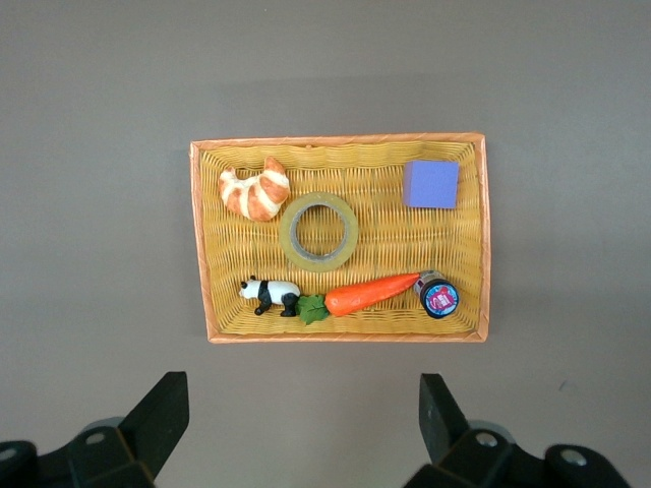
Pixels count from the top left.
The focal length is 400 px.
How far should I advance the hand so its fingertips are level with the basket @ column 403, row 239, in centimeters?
42.9 centimeters
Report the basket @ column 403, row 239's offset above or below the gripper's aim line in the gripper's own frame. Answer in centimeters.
up by 3.8 centimeters
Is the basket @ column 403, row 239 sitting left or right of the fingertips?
right
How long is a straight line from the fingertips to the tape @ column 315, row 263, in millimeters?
395 millimeters
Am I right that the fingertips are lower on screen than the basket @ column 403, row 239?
yes
